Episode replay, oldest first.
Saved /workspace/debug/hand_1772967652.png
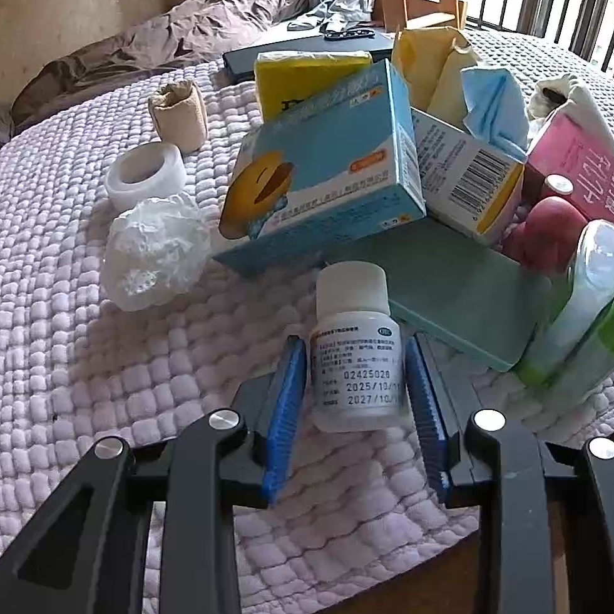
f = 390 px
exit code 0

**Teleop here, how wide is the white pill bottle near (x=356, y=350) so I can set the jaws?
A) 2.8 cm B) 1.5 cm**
A)

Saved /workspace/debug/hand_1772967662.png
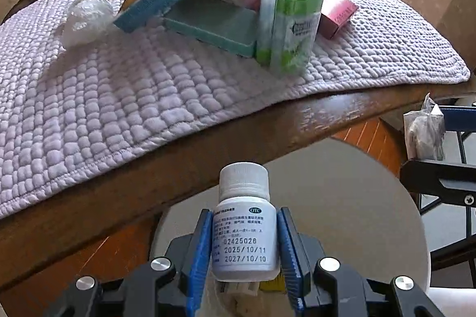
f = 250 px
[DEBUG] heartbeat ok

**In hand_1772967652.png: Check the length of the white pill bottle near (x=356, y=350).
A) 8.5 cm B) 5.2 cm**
B)

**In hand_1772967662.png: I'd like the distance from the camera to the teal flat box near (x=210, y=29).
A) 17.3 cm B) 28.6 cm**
A)

